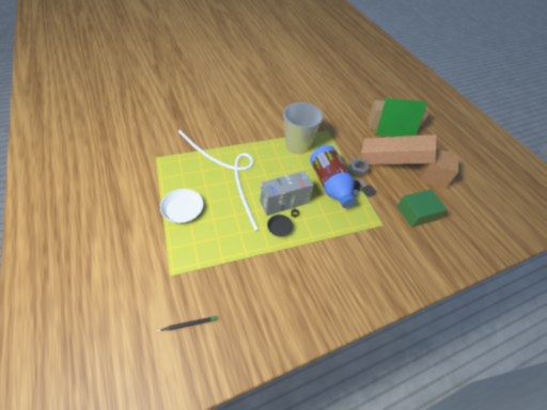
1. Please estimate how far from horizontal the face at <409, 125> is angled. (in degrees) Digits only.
70
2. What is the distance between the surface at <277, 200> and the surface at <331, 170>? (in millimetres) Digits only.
131
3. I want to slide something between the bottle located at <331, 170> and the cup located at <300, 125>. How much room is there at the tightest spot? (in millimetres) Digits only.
36
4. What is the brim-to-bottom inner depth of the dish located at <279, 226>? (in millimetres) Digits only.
10
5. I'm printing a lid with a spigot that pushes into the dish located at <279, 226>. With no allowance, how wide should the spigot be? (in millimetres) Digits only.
46
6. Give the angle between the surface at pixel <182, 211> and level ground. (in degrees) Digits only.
0
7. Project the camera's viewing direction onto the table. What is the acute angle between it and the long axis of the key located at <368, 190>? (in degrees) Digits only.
34
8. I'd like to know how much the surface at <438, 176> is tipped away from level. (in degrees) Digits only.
90
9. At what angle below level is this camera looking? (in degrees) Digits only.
53
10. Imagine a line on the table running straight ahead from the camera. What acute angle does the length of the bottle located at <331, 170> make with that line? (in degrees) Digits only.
22
